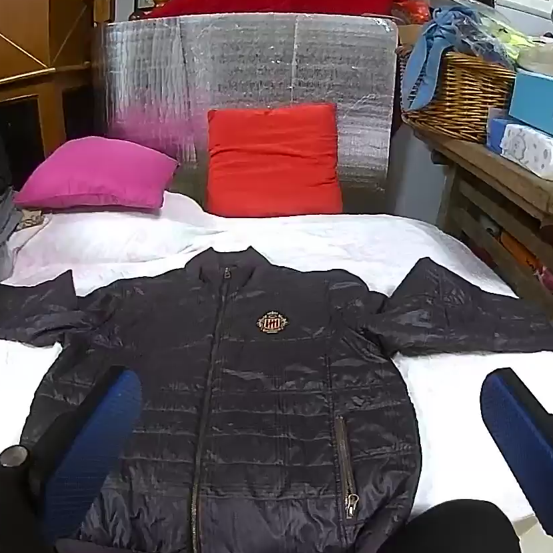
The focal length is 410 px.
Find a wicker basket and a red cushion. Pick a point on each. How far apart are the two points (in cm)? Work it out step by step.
Wicker basket: at (472, 85), depth ≈ 83.3 cm
Red cushion: at (272, 161), depth ≈ 115.7 cm
Gap across the image ≈ 49.2 cm
Depth gap = 115.7 - 83.3 = 32.4 cm
Distance = √(gap across the image² + depth gap²) = √(49.2² + 32.4²) = 58.9 cm
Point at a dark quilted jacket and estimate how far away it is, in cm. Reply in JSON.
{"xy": [268, 467], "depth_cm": 40.2}
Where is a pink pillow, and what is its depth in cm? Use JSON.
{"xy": [87, 173], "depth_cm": 85.1}
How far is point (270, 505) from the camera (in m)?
0.364
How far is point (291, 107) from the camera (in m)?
1.229
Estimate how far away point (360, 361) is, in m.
0.544
